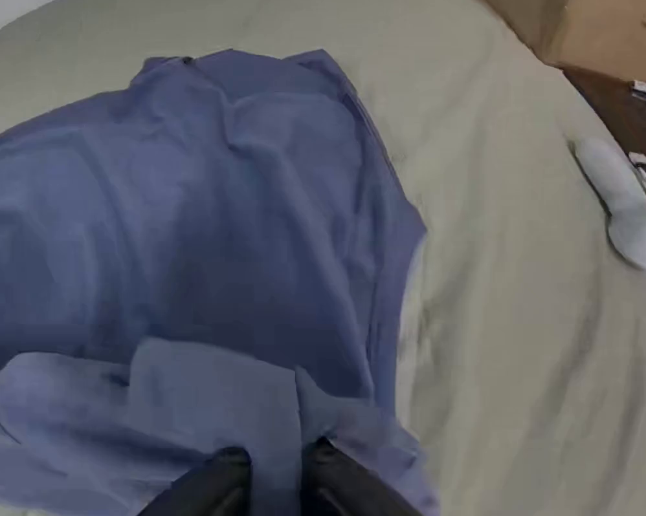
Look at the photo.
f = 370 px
1. Say the depth of the shirt near column 124, row 222. A rough figure will do. Tell me briefly.
Close to 9 in.
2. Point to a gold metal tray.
I can't find the gold metal tray in this picture.
